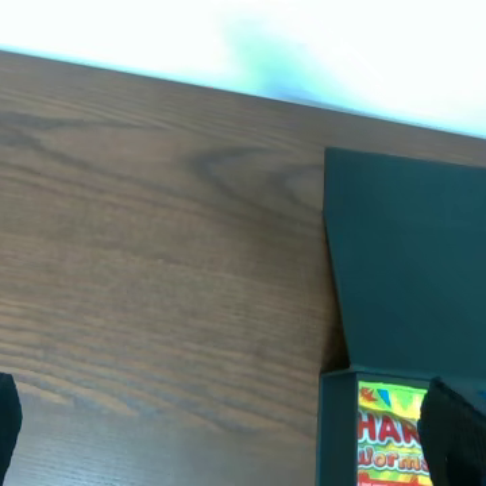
Measured at the fingertips, my distance to the lid near (448,315) is 346 mm.
